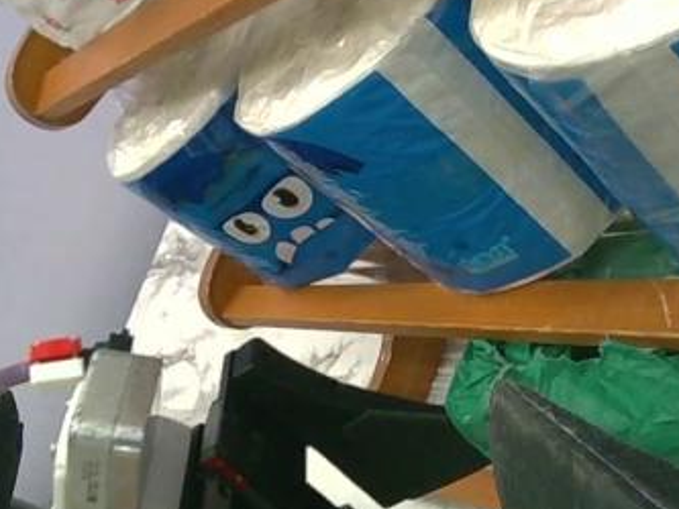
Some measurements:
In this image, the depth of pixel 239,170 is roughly 0.319 m.
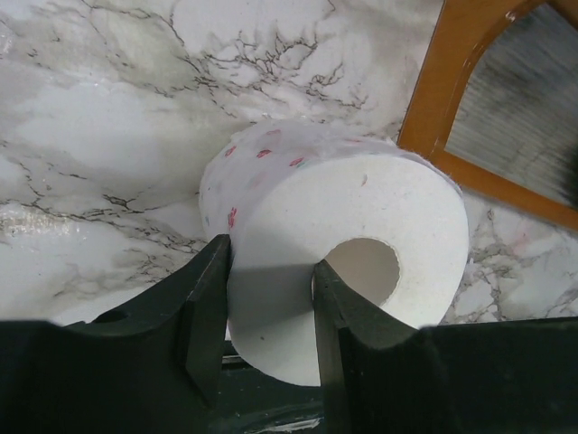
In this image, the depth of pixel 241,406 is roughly 0.294 m.
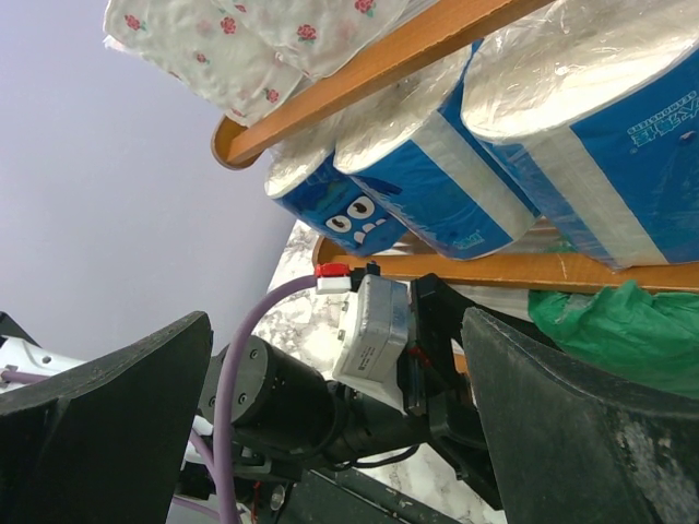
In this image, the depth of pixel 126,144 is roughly 0.824 m.
